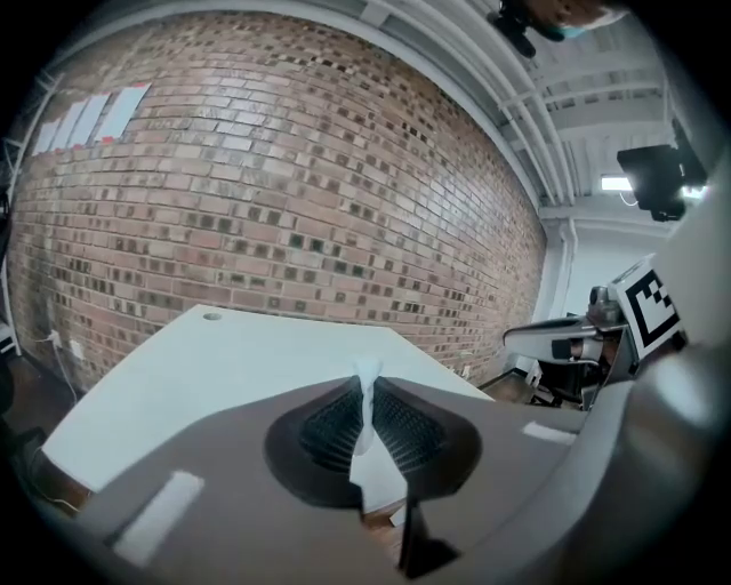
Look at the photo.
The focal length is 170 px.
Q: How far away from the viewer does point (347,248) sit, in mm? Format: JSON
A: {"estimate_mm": 676}
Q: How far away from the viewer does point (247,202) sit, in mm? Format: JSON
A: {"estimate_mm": 486}
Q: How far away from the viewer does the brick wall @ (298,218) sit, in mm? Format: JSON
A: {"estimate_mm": 574}
